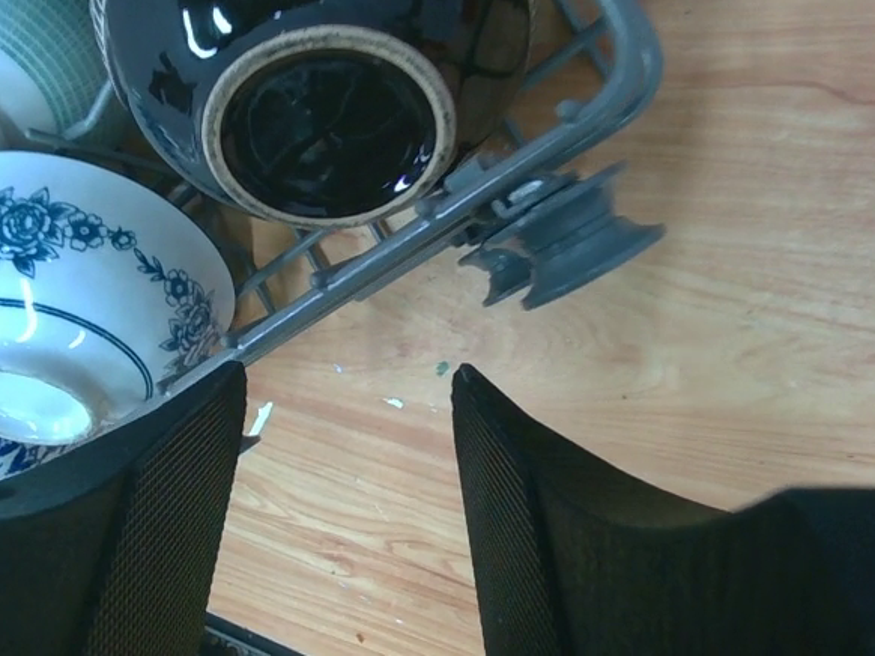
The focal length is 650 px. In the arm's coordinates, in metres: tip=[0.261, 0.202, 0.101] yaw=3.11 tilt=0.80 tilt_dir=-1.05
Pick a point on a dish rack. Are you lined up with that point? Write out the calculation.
Dish rack: pixel (535, 227)
Where the gripper would land if it went straight down: (470, 305)
Gap right in the image: about 0.044 m
Gap up in the image: about 0.037 m
Image right, in the arm's axes = (cos(yaw), sin(yaw)) = (cos(3.11), sin(3.11)) = (-1.000, 0.032)
Image up, in the arm's axes = (-sin(yaw), cos(yaw)) = (-0.032, -1.000)
Move = gap right * image right + gap up * image up = 0.044 * (-1.000, 0.032) + 0.037 * (-0.032, -1.000) = (-0.045, -0.036) m
New position = tip + move = (0.261, 0.202) + (-0.045, -0.036) = (0.216, 0.166) m
Length of the move = sqrt((-0.045)^2 + (-0.036)^2) = 0.058 m
Lined up (within 0.02 m)? 0.058 >= 0.02, so no
